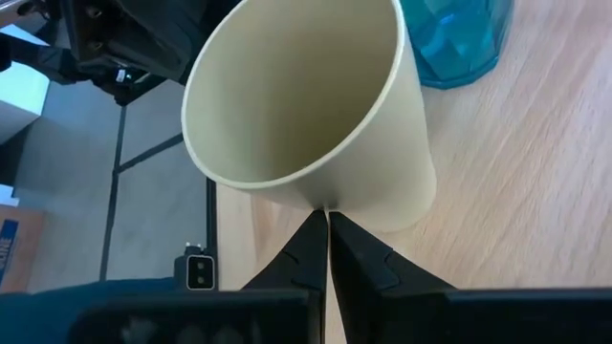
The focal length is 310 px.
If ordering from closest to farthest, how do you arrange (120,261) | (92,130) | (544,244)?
(544,244) < (120,261) < (92,130)

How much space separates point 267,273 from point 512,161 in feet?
0.528

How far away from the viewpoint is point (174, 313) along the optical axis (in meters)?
0.035

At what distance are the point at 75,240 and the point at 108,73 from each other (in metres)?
2.032

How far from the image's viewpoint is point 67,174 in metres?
2.530

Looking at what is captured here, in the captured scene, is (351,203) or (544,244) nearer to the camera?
(351,203)

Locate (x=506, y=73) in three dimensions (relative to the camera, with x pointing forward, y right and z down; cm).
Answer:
(18.5, 12.0, -5.9)

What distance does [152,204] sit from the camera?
184.6cm

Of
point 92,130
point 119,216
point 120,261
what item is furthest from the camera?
point 92,130

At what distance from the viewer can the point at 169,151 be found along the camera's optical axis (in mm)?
1933

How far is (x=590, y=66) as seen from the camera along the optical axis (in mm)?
165

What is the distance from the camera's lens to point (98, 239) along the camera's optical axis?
201.3 cm

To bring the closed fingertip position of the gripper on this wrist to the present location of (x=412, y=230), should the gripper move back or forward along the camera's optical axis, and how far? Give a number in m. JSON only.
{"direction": "forward", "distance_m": 0.073}

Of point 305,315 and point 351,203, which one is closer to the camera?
point 305,315

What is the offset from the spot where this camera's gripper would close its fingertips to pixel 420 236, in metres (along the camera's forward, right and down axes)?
(0.070, 0.056, 0.019)

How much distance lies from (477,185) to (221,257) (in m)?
0.351

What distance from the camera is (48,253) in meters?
2.283

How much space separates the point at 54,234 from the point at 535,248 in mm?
2977

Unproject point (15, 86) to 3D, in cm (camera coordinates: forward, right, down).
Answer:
(306.0, -285.9, -84.2)

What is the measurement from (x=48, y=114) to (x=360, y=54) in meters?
4.105

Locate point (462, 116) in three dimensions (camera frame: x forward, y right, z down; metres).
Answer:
(0.190, 0.096, -0.034)

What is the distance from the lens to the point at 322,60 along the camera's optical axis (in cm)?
13.2

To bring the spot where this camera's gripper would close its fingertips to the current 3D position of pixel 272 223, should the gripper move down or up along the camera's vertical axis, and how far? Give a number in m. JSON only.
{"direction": "down", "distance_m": 0.049}

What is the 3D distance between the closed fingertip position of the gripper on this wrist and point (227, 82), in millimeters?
66

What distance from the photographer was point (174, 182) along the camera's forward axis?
5.942ft

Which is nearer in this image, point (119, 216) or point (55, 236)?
point (119, 216)

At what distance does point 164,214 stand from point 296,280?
1886mm
